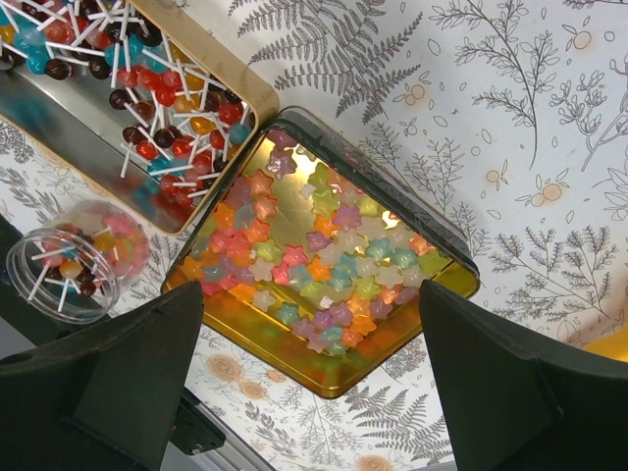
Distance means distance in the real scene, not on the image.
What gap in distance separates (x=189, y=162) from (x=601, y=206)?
0.293 meters

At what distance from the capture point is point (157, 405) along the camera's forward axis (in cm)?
10.6

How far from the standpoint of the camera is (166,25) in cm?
21.3

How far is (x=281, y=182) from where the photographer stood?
0.288 m

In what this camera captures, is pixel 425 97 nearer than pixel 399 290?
Yes

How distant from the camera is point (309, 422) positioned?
0.432 metres

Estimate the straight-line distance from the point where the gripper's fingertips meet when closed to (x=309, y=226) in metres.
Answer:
0.155

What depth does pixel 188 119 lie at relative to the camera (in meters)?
0.272

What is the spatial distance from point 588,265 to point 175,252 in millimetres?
334

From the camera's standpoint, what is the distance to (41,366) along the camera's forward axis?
0.067 meters

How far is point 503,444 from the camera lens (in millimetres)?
83

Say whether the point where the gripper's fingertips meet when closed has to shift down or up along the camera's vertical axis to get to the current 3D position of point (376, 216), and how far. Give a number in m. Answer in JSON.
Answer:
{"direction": "up", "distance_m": 0.036}

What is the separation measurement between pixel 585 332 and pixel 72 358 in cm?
36.8

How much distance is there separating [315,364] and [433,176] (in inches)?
7.50

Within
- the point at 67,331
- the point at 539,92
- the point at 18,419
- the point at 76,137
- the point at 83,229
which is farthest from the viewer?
the point at 67,331

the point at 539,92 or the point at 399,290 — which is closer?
the point at 539,92

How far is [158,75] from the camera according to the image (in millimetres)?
258

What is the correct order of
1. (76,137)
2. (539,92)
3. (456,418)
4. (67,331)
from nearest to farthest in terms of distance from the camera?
1. (456,418)
2. (539,92)
3. (76,137)
4. (67,331)

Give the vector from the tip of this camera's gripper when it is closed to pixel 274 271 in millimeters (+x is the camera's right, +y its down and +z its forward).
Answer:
(-32, 7, 176)

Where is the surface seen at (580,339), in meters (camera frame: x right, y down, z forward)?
(0.223, 0.083, 0.320)

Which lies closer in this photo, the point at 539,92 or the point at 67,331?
the point at 539,92

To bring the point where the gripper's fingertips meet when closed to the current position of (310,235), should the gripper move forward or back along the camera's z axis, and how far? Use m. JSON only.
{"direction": "forward", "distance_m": 0.153}

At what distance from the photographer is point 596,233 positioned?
0.273 metres

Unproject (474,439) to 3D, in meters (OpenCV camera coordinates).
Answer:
(0.041, 0.051, 0.098)

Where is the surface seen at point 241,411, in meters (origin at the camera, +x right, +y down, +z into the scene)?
(-0.083, 0.198, 0.442)

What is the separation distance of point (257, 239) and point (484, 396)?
0.238m

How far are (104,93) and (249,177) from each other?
12.2cm
